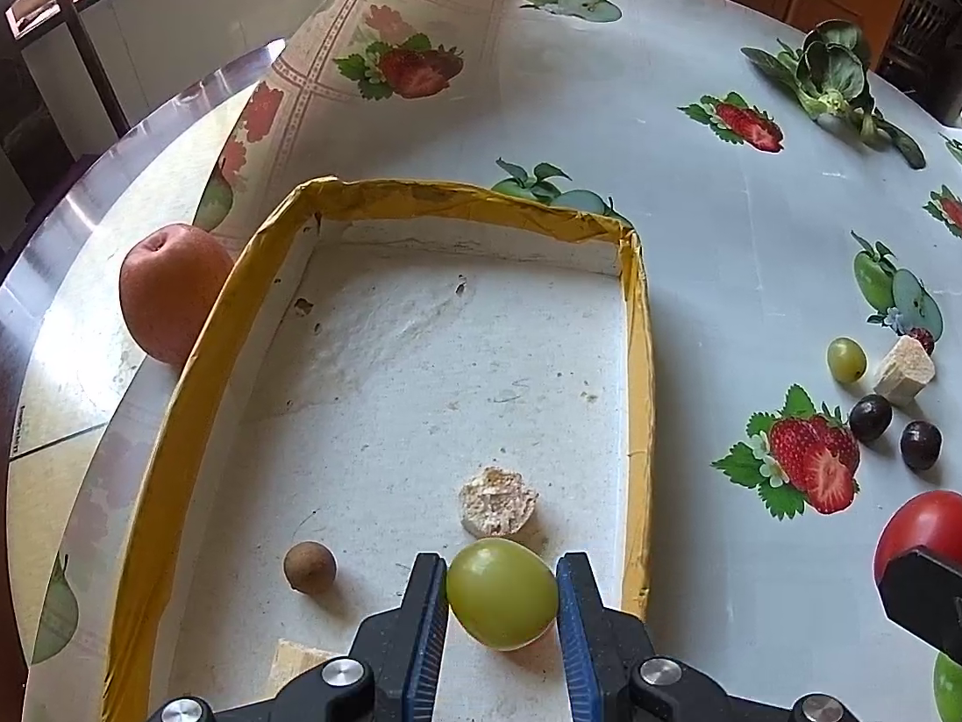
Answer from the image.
The green grape at (499, 584) wider than 50 mm? Return a boolean. False
which direction in depth does the green grape at (499, 584) travel to get to the yellow-rimmed tray at (402, 335): farther from the camera or closer to it? Farther
In the image, should the green grape at (499, 584) move up or down to reach the yellow-rimmed tray at (402, 335)? Up
